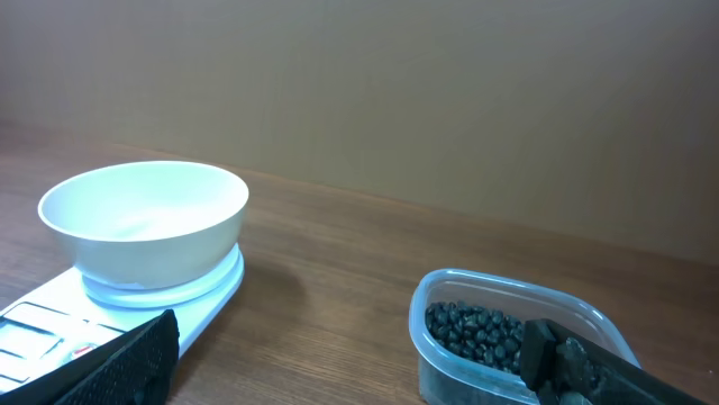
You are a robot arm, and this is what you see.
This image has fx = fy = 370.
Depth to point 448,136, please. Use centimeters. 57.8 centimeters
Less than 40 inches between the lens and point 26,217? Yes
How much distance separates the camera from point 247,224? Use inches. 19.9 inches
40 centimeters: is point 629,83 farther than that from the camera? Yes
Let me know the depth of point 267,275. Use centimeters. 41.1 centimeters
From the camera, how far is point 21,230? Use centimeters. 43.2 centimeters
